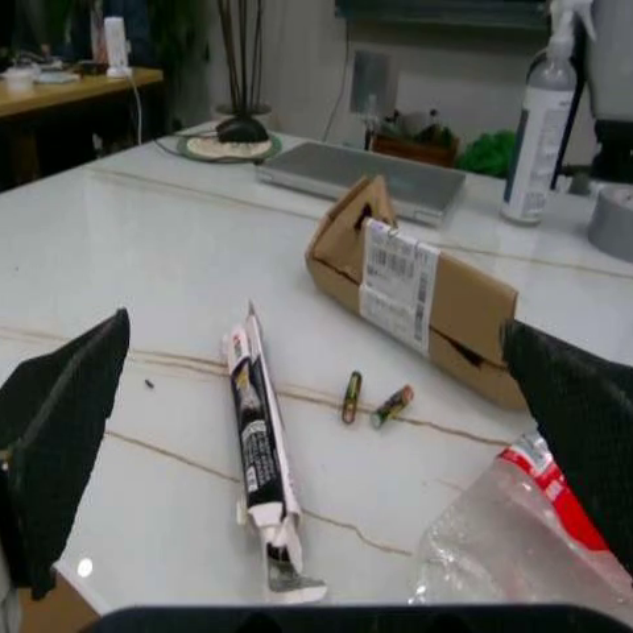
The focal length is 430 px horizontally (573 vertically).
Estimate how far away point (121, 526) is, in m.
0.266
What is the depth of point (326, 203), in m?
0.655
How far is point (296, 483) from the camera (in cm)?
29.1
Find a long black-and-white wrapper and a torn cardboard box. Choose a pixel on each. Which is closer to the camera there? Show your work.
Long black-and-white wrapper: pixel (273, 508), depth: about 24.2 cm
Torn cardboard box: pixel (434, 302), depth: about 34.7 cm
Compare the depths: 24.2 < 34.7
Closer: long black-and-white wrapper
